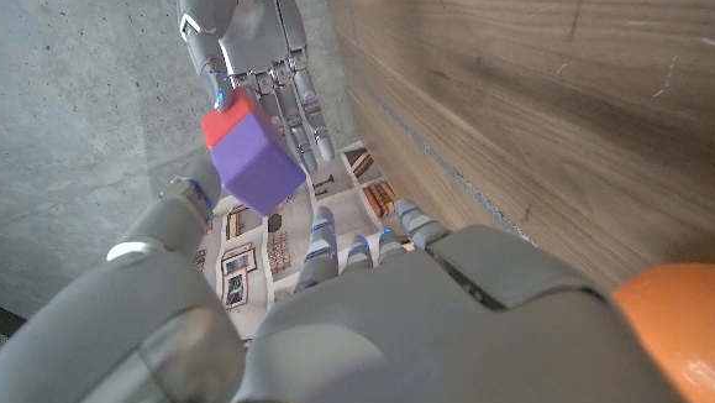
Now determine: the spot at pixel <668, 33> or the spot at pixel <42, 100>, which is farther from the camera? spot at pixel <42, 100>
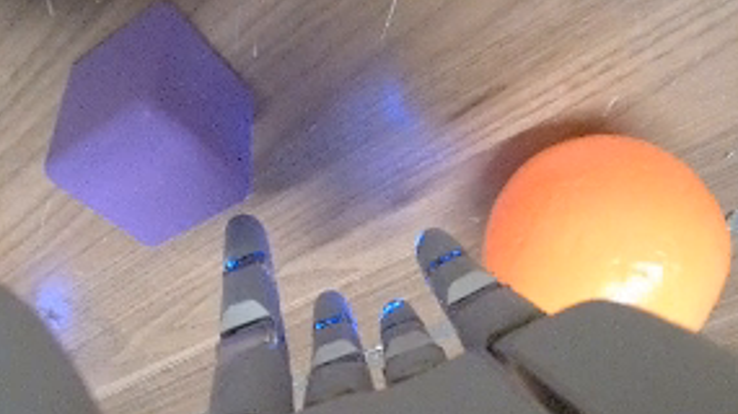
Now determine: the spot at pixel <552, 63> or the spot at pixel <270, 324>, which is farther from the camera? spot at pixel <552, 63>
